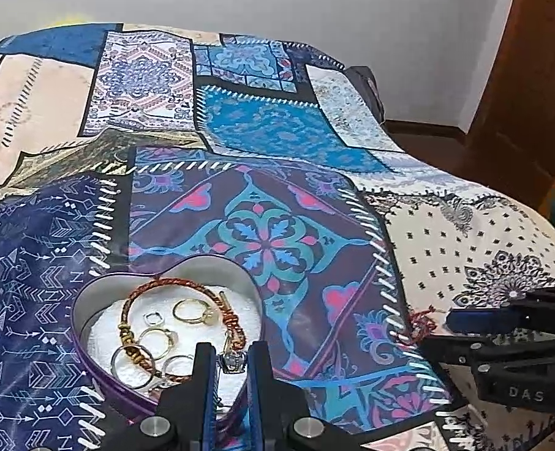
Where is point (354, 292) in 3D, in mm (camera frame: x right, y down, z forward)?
(54, 45, 253)

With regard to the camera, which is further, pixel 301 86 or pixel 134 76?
pixel 301 86

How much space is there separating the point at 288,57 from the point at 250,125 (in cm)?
25.2

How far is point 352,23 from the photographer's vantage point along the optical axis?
1.447 metres

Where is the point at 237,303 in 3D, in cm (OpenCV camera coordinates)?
(-2.0, 4.1, 19.3)

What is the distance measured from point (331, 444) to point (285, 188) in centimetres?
24.7

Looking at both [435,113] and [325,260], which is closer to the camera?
[325,260]

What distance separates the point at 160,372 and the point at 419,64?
1.953 meters

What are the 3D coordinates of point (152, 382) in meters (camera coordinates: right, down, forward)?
(-0.054, 0.069, 0.149)

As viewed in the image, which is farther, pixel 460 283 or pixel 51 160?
pixel 51 160

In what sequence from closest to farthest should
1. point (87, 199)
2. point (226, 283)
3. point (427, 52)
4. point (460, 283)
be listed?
point (226, 283) < point (87, 199) < point (460, 283) < point (427, 52)

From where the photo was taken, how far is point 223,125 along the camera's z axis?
0.539 metres

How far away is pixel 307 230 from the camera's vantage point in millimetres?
268

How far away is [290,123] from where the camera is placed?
58.7 centimetres

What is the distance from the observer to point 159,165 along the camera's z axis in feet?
0.977

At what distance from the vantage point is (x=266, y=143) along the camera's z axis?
0.495 m

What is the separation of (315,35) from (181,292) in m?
1.518

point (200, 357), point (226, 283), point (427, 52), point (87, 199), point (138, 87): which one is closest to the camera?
point (200, 357)

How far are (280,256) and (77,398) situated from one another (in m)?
0.155

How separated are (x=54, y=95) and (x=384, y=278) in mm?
510

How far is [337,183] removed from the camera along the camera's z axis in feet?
1.112

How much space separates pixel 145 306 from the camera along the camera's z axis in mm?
180

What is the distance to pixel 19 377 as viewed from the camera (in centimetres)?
15.0
